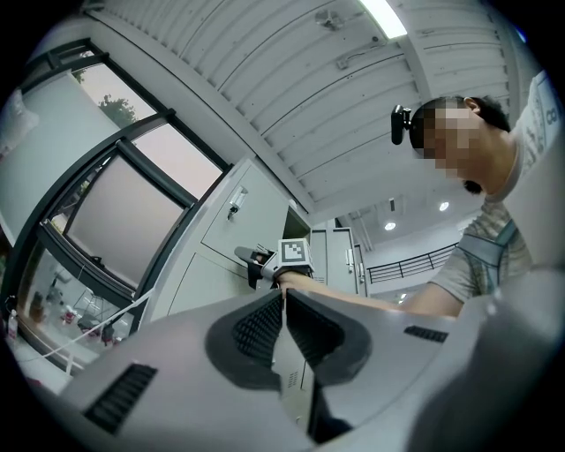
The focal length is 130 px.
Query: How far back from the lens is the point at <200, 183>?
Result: Approximately 118.0 cm.
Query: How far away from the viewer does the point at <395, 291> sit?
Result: Approximately 429.2 cm.
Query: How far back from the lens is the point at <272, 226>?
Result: Approximately 56.7 cm.
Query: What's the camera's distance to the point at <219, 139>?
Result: Approximately 119.9 cm.
